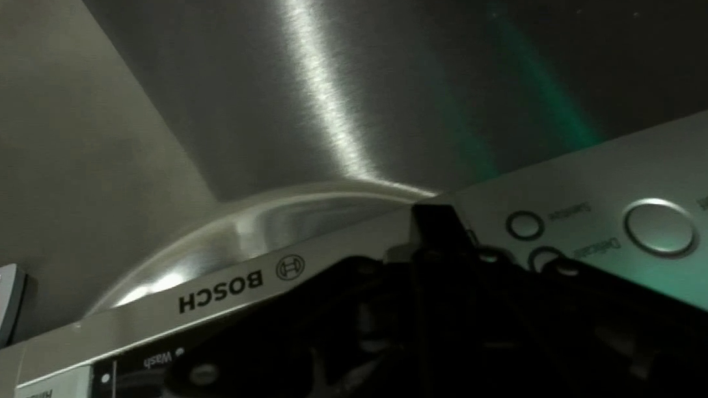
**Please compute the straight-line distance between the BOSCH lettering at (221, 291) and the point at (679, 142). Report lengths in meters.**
0.187 m

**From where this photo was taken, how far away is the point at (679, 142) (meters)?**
0.189 m

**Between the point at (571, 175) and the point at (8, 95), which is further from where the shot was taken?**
the point at (8, 95)

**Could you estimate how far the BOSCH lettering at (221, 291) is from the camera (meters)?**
0.184 m

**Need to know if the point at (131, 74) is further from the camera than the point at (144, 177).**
yep

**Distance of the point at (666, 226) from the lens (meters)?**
0.168 m

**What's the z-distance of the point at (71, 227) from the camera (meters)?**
0.254 m

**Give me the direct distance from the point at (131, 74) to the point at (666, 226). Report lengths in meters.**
0.355 m

